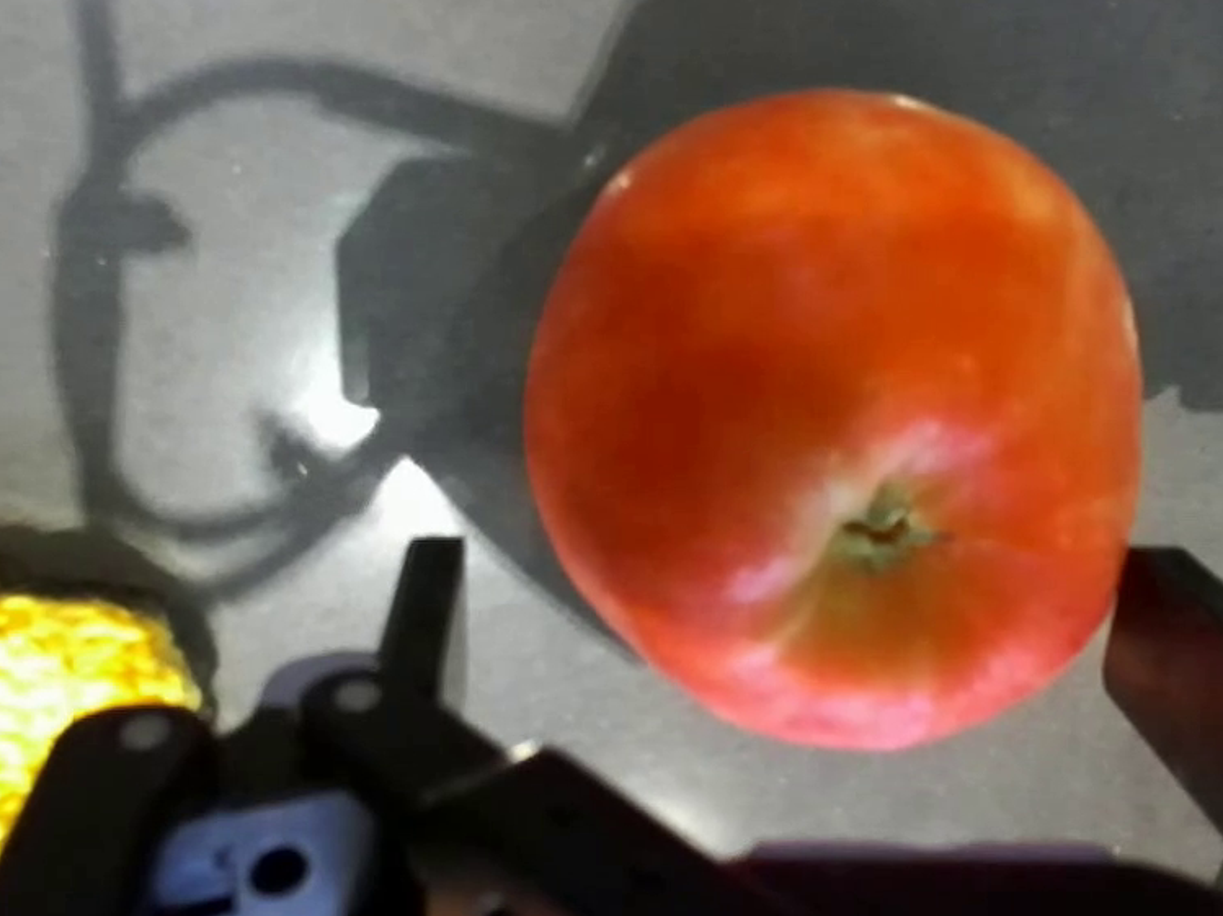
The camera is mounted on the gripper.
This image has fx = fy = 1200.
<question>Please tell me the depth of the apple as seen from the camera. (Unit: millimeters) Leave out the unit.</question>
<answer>126</answer>
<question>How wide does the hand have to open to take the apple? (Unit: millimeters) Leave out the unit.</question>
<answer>73</answer>
